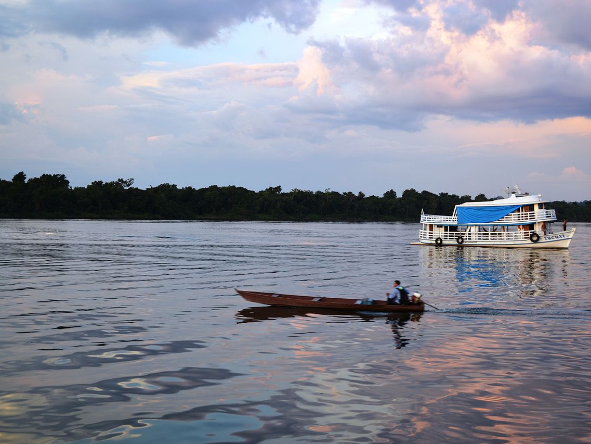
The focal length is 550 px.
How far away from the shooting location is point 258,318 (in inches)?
890

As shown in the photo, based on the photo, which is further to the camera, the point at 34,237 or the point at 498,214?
the point at 34,237

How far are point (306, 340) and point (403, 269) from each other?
91.2ft

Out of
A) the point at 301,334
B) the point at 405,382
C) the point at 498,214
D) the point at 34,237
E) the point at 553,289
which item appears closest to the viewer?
the point at 405,382

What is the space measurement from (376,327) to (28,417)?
1296cm

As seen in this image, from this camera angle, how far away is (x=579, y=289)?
1303 inches

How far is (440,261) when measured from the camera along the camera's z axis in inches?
2110

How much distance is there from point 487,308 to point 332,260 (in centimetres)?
2804

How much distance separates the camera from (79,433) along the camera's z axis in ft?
34.7

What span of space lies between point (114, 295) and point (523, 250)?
5580cm

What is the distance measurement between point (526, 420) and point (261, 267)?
35.0 meters

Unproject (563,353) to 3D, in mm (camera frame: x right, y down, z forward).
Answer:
(8339, 4091, 16865)

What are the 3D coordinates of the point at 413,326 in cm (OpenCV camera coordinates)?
(459, 407, 2125)

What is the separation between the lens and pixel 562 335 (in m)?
19.7

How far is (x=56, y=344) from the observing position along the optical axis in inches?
682

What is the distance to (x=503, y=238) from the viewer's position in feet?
229

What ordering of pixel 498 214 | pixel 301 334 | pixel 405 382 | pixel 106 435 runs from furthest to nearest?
pixel 498 214 > pixel 301 334 > pixel 405 382 > pixel 106 435

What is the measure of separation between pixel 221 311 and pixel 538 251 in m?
54.2

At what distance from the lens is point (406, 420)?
36.9 feet

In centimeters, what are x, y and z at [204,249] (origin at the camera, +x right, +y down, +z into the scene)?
(-1093, 332, 6637)

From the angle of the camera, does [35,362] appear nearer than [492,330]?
Yes

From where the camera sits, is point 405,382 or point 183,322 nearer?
point 405,382

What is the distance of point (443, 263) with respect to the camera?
5069cm
